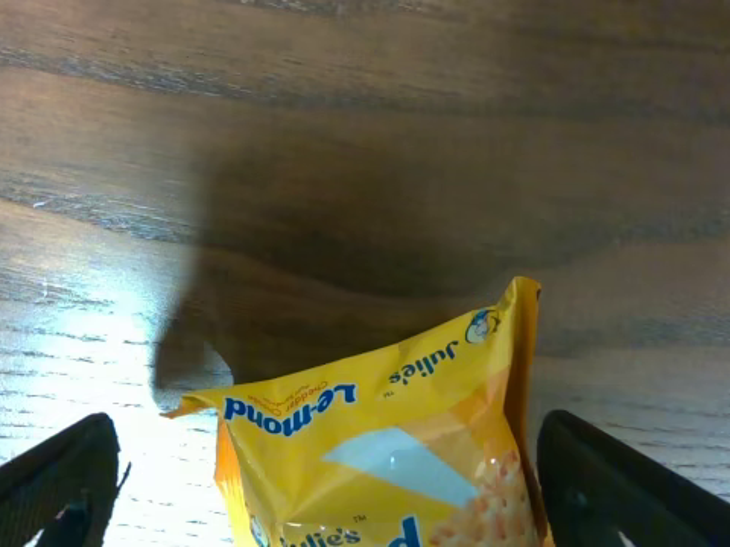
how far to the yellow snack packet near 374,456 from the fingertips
17 millimetres

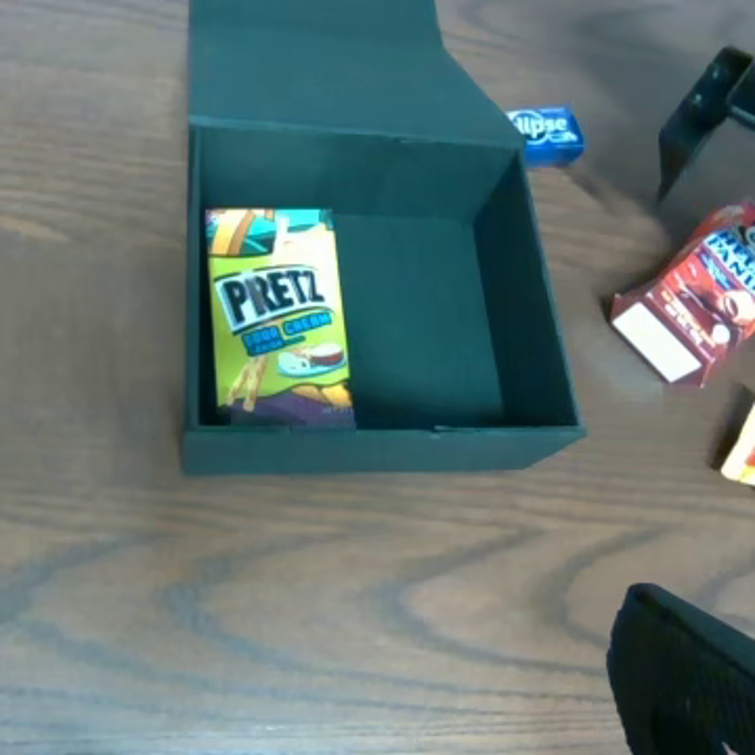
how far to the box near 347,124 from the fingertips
348 millimetres

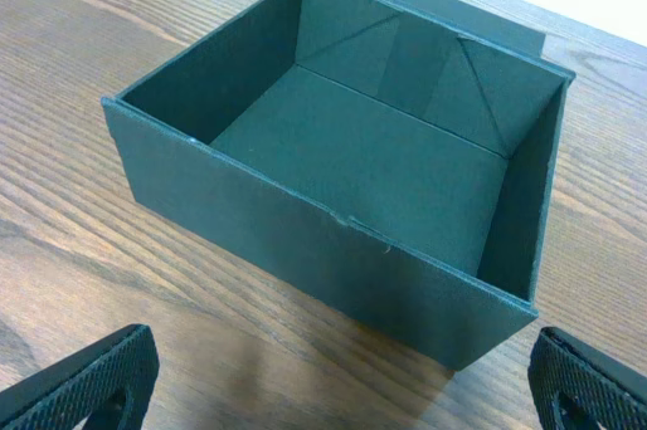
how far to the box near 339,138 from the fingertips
223 millimetres

